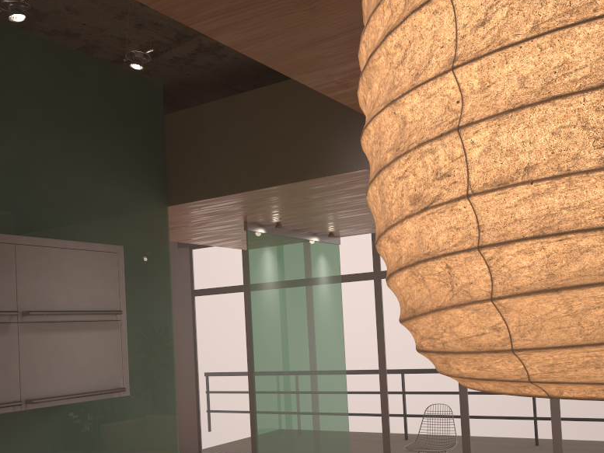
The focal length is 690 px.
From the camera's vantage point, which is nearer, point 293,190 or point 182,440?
point 293,190

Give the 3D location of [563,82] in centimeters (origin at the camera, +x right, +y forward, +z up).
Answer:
(11, 30, 6)

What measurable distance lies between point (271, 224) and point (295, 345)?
97 centimetres

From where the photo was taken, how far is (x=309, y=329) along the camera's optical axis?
18.2ft

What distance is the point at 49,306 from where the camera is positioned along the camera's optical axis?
3.07 m

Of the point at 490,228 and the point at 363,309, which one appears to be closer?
the point at 490,228

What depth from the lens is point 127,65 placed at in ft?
13.7

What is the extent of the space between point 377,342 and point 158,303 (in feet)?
15.2

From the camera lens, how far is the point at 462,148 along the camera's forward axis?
336mm

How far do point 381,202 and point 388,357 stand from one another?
8.01m

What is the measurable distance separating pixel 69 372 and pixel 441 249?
120 inches

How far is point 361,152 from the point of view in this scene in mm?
3600

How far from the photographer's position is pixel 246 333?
9.43m

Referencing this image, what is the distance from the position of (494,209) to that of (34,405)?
118 inches

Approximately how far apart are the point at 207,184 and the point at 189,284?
615 centimetres

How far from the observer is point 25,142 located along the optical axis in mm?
3558

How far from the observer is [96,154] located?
3925mm

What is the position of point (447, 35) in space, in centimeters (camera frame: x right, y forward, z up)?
(7, 35, 9)

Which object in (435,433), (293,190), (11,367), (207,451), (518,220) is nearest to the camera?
(518,220)

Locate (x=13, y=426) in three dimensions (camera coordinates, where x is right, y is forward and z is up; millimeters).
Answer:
(-1378, 3245, -952)

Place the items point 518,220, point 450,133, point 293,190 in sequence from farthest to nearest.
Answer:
point 293,190
point 450,133
point 518,220

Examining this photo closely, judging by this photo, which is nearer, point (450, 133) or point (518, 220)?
point (518, 220)

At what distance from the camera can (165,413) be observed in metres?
4.06
